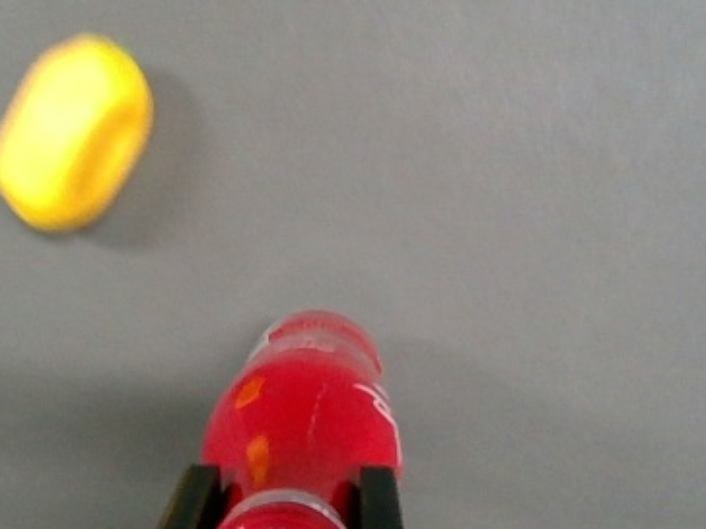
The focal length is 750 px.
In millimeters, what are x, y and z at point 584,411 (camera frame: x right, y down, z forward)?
(107, 68, 352)

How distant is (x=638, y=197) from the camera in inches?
13.55

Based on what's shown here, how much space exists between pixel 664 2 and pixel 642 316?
142mm

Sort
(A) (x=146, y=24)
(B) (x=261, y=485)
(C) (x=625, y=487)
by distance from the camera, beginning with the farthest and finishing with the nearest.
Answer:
1. (C) (x=625, y=487)
2. (A) (x=146, y=24)
3. (B) (x=261, y=485)

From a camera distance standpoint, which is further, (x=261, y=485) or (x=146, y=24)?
(x=146, y=24)

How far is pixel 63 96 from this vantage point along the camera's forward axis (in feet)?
0.948

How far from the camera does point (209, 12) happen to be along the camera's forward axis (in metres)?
0.334

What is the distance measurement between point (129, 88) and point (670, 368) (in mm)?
270

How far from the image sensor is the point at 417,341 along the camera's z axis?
34.7 centimetres

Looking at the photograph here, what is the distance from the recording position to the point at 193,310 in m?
0.344

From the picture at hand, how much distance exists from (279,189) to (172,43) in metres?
0.082

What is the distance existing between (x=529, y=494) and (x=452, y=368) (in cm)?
7.1

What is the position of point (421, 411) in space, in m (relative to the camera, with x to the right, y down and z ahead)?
(0.031, 0.068, 0.350)

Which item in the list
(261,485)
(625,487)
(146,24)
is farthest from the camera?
(625,487)

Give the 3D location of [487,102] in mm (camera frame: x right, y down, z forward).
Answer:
(60, -73, 339)

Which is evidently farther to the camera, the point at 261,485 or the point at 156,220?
the point at 156,220

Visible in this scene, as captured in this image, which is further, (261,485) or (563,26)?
(563,26)

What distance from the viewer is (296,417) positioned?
152 millimetres

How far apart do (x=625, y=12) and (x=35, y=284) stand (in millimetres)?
296

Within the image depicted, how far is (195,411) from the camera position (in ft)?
1.142

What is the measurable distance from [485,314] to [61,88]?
0.677 ft

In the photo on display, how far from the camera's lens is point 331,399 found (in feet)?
0.528

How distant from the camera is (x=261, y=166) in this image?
340mm
